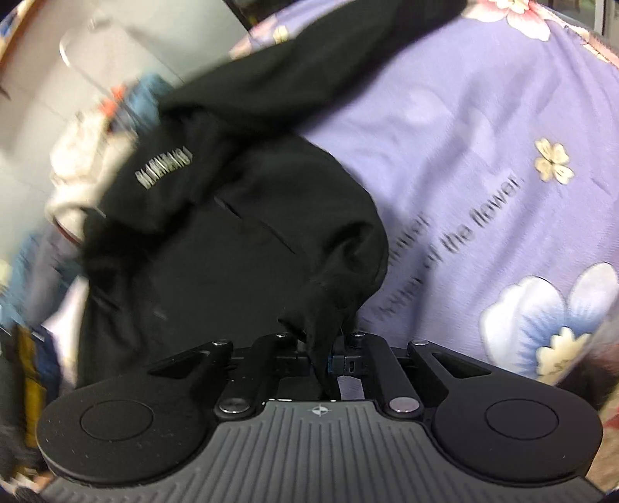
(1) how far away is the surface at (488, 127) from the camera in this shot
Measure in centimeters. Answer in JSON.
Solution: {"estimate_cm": 18.3}
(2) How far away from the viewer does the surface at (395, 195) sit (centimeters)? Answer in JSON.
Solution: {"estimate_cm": 22.2}
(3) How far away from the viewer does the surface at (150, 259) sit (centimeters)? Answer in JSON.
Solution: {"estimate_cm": 37.3}
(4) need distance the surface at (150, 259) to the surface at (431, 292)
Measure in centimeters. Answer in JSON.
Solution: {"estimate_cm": 37.3}
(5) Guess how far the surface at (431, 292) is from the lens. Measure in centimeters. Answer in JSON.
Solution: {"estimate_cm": 19.1}
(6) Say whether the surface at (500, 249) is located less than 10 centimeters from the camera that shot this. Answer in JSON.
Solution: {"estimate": false}
